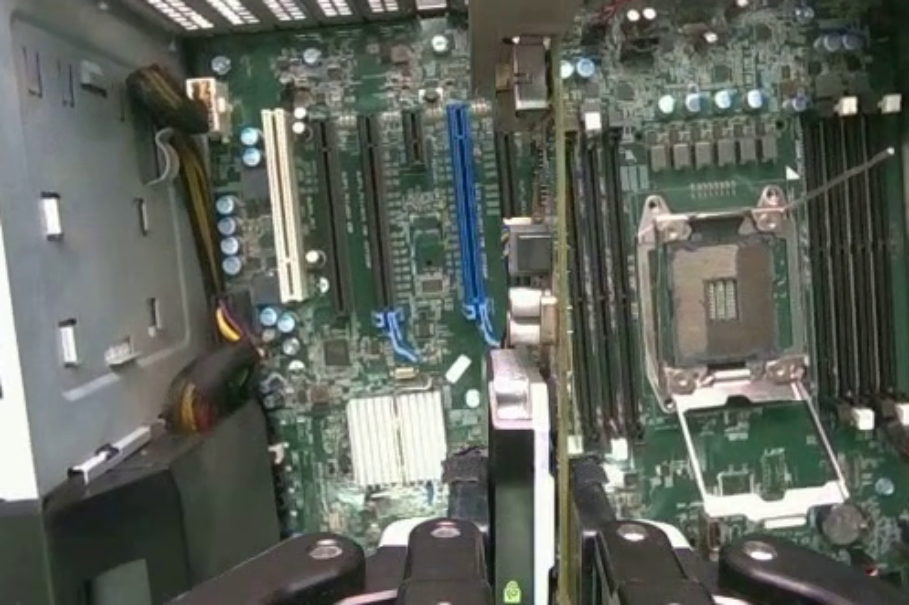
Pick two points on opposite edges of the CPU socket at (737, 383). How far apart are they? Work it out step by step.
True size ~ 13.7 cm
Edges: (705, 213), (763, 522)
Size in the image = sqrt((763 - 705)**2 + (522 - 213)**2) = 314 px
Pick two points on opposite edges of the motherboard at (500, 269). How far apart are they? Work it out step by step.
True size ~ 31.7 cm
Edges: (231, 283), (901, 250)
Size in the image = sqrt((901 - 231)**2 + (283 - 250)**2) = 671 px
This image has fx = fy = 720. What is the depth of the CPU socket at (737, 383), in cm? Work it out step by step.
Depth = focal length * true size / size in the image = 720 * 13.7 / 314 = 31.4 cm
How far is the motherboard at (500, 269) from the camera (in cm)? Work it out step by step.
Depth = focal length * true size / size in the image = 720 * 31.7 / 671 = 34.0 cm
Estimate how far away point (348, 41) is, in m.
0.330
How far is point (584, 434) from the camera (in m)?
0.337
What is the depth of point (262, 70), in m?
0.330
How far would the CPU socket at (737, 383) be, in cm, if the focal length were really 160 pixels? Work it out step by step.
Depth = focal length * true size / size in the image = 160 * 13.7 / 314 = 7.0 cm
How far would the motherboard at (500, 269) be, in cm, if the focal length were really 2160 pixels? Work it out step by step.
Depth = focal length * true size / size in the image = 2160 * 31.7 / 671 = 102.0 cm
